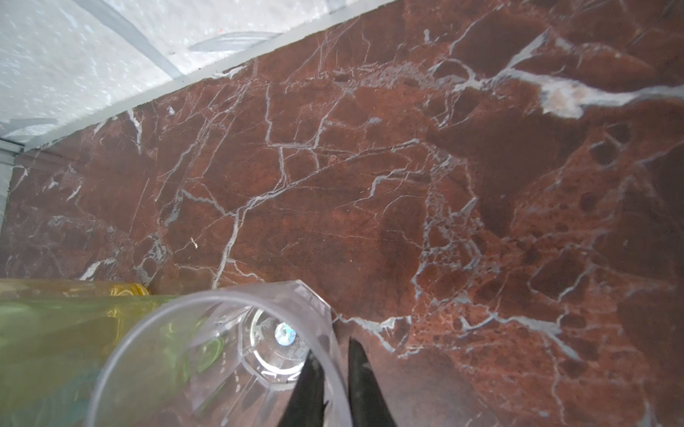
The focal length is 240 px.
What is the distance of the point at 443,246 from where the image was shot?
14.5 centimetres

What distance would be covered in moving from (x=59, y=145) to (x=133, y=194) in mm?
197

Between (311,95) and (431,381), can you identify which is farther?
(311,95)

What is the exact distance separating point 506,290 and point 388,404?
0.09 meters

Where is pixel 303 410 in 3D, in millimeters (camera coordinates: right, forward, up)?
(-8, 62, -47)

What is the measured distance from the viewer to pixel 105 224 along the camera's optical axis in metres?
0.27

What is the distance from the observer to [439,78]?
16.1cm

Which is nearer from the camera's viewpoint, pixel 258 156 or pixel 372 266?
pixel 372 266

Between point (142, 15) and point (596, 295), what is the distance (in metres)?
0.39

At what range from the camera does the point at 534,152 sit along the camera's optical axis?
5.35 inches

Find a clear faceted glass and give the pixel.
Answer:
[222,351]

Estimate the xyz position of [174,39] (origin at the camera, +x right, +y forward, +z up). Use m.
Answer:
(-0.164, 0.249, 0.170)

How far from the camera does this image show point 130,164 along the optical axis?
270mm

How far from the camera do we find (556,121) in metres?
0.14

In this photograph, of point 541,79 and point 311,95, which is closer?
point 541,79

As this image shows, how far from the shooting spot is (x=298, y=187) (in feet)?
0.61

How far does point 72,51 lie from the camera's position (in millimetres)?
257

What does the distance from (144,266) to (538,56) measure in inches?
13.69
